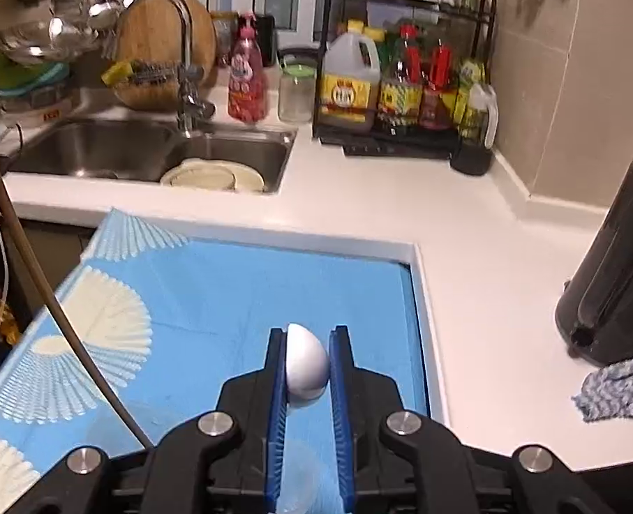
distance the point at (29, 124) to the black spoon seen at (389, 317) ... black spoon not found
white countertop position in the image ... (490, 270)
